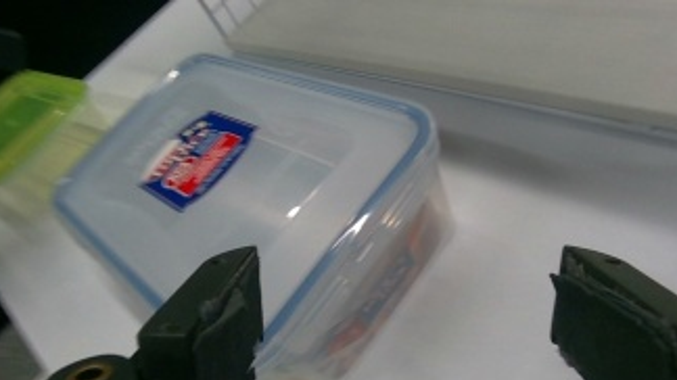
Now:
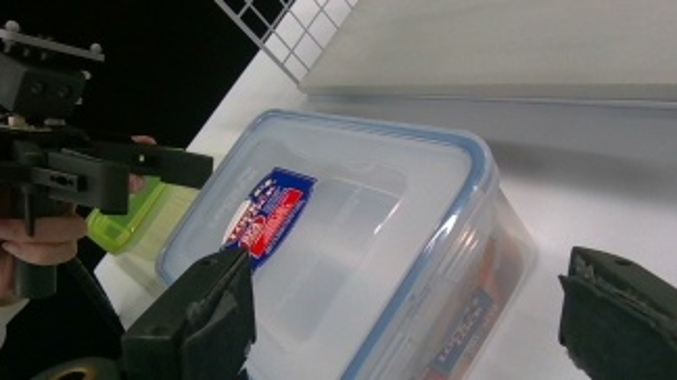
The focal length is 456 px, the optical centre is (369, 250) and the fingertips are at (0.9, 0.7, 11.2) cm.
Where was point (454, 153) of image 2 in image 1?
[402, 120]
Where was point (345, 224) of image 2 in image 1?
[287, 173]
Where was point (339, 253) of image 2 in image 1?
[279, 200]
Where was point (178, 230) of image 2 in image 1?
[84, 163]
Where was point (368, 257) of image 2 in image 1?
[310, 206]
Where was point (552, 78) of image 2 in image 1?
[480, 75]
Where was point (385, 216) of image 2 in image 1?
[329, 170]
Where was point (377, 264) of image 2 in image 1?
[320, 212]
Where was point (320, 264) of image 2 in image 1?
[259, 207]
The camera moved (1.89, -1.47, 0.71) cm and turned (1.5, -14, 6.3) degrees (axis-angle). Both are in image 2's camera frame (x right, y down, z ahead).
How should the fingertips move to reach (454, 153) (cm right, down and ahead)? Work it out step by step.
Same point in image 1: (402, 120)
Lens distortion: small
Without the rotation = (402, 120) rotated by (-1.5, 14, -6.3) degrees = (503, 118)
Parallax in x = 503 - 454 = 49 px
Pixels from centre = 503 - 369 = 134 px
Depth = (focal length × move right - pixels from centre × move ahead) / parallax = (456 × 1.89 - 134 × 0.71) / 49 = (861.84 - 95.14) / 49 = 766.7 / 49 = 15.6 cm
Right of the camera = (x - centre x) × depth / focal length = (454 - 369) × 15.6 / 456 = 2.9 cm
Down from the camera = (y - centre y) × depth / focal length = (153 - 250) × 15.6 / 456 = -3.3 cm
From the fingertips = (right, down, depth) - fingertips = (2.9, -3.3, 15.6) - (0.9, 0.7, 11.2) = (2.0, -4.0, 4.4) cm
Would closing now pinch that exact spot? no
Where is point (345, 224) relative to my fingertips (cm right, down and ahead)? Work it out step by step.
Same point in image 1: (287, 173)
Lens distortion: small
Without the rotation = (287, 173) rotated by (-1.5, 14, -6.3) degrees = (392, 190)
Parallax in x = 392 - 345 = 47 px
Pixels from centre = 392 - 369 = 23 px
Depth = (focal length × move right - pixels from centre × move ahead) / parallax = (456 × 1.89 - 23 × 0.71) / 47 = (861.84 - 16.33) / 47 = 845.51 / 47 = 18.0 cm
Right of the camera = (x - centre x) × depth / focal length = (345 - 369) × 18.0 / 456 = -0.9 cm
Down from the camera = (y - centre y) × depth / focal length = (224 - 250) × 18.0 / 456 = -1.0 cm
From the fingertips = (right, down, depth) - fingertips = (-0.9, -1.0, 18.0) - (0.9, 0.7, 11.2) = (-1.8, -1.7, 6.8) cm
Would closing now pinch that exact spot? no
